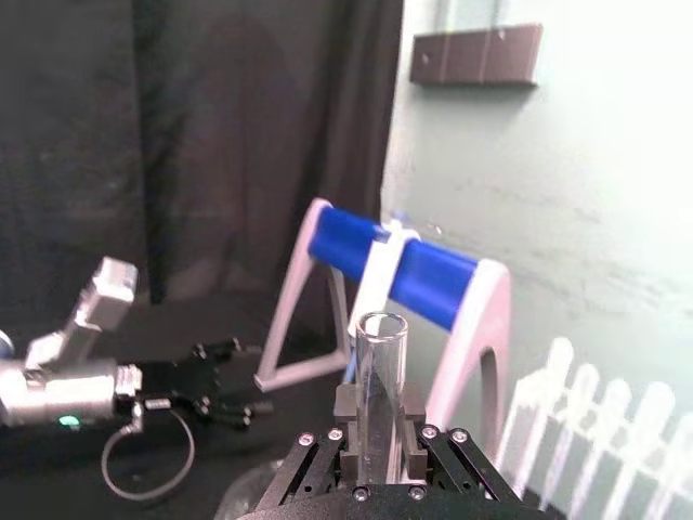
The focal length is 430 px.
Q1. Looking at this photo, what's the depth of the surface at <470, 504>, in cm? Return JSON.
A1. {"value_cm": 9.5}

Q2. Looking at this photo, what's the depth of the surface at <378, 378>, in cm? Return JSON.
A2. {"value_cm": 13.5}

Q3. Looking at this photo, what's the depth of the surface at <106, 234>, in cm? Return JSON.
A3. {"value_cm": 73.7}

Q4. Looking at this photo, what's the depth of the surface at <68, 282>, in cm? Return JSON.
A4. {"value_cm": 73.4}

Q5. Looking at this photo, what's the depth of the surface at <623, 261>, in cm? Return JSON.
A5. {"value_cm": 64.8}

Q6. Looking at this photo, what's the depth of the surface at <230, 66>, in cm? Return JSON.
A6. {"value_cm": 76.8}

